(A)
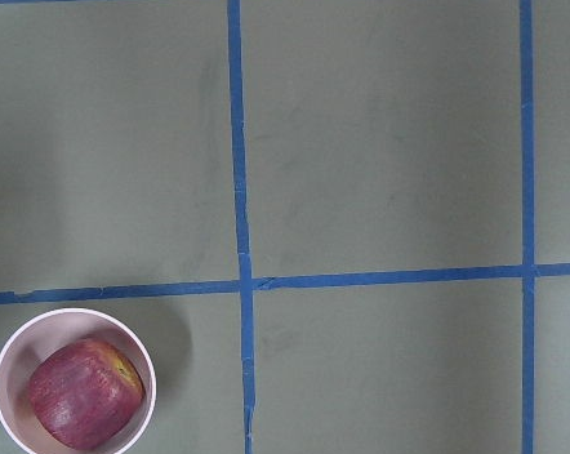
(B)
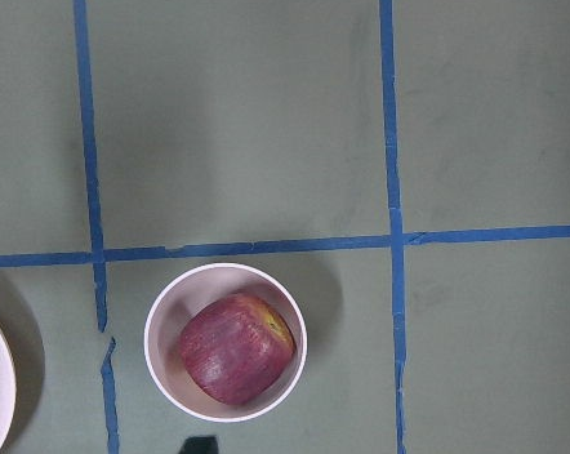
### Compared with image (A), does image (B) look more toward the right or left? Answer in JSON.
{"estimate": "left"}

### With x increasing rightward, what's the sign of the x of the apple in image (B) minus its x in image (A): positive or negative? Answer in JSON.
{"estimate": "positive"}

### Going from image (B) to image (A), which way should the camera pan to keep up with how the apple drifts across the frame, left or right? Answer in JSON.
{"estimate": "left"}

